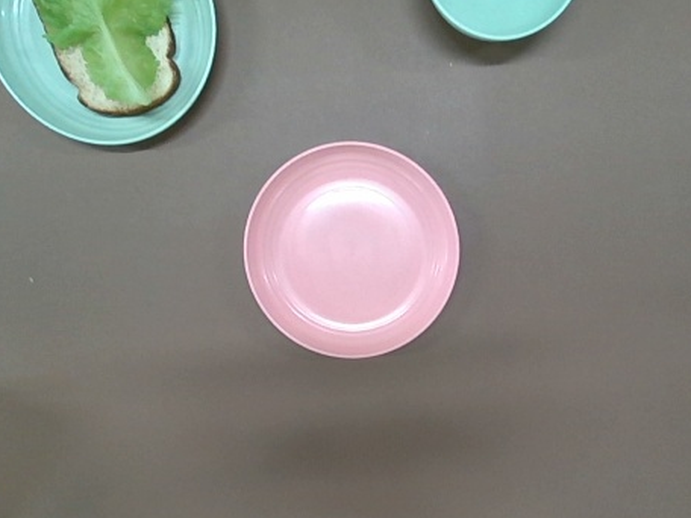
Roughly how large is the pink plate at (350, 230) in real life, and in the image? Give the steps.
True size ≈ 19.6 cm
Edges: (244, 249), (458, 249)
Apparent size = 458 - 244 = 214 px
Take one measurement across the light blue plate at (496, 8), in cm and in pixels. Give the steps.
True size ≈ 10.4 cm
Edges: (437, 7), (565, 7)
Apparent size = 565 - 437 = 128 px
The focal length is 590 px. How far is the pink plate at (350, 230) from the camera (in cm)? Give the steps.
Depth = focal length × true size / apparent size = 590 × 19.6 / 214 = 54.0 cm
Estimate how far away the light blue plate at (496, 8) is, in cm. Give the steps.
Depth = focal length × true size / apparent size = 590 × 10.4 / 128 = 47.9 cm
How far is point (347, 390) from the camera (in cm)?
59.3
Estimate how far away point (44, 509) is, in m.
0.617
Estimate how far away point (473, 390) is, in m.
0.594
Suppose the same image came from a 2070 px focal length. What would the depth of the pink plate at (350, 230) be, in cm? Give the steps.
Depth = focal length × true size / apparent size = 2070 × 19.6 / 214 = 189.6 cm
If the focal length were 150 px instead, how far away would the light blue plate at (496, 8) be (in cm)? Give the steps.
Depth = focal length × true size / apparent size = 150 × 10.4 / 128 = 12.2 cm
